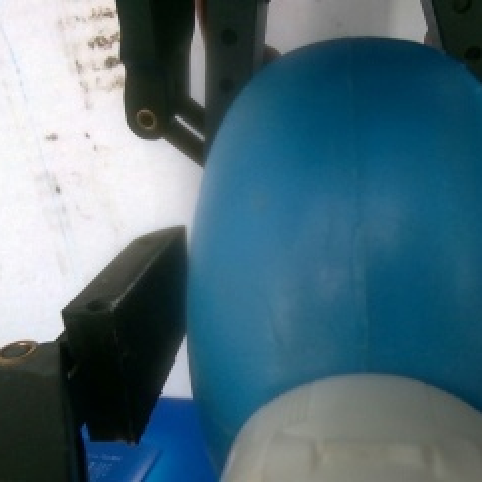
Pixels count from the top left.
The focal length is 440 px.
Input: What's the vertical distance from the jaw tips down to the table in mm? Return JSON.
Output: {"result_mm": 131}
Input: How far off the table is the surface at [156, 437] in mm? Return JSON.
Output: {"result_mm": 40}
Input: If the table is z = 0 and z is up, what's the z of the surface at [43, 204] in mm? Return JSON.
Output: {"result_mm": 0}
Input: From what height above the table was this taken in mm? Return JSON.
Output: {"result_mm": 235}
